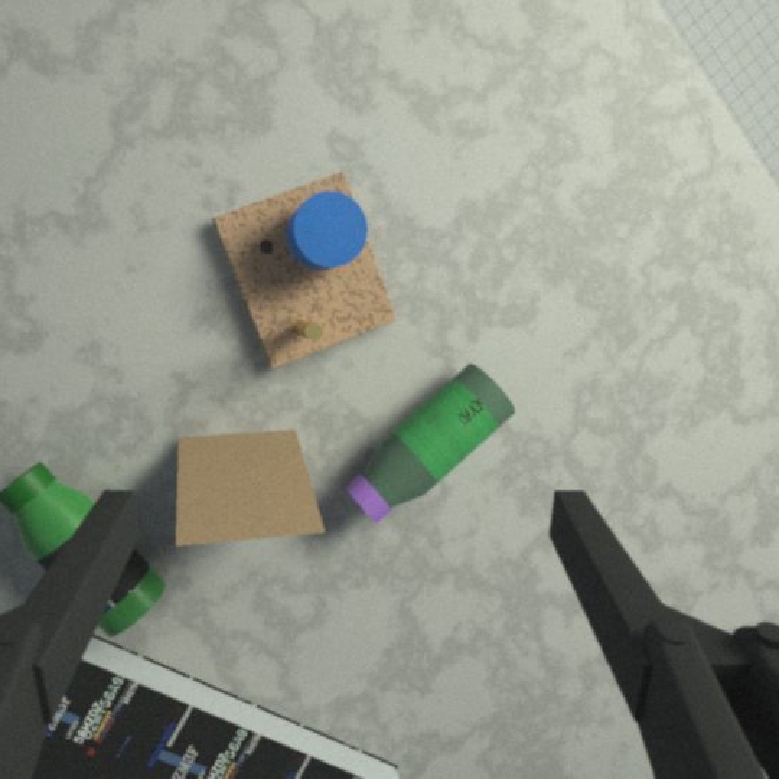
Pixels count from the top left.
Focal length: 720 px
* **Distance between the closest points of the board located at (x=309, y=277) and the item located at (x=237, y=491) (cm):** 4.0
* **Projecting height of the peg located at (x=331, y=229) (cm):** 3.5
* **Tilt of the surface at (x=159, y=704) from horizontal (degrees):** 0
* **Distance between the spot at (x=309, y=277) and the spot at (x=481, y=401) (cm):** 12.8
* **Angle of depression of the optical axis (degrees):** 74
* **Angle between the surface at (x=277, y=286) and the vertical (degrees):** 90
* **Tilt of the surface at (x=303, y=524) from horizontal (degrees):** 73
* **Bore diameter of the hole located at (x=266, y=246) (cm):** 0.9
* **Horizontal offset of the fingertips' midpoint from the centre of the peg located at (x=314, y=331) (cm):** 4.2
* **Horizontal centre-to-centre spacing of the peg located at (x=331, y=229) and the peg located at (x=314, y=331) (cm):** 5.7
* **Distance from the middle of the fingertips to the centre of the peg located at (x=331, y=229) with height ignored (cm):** 9.6
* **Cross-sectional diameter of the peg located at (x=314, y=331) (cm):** 1.0
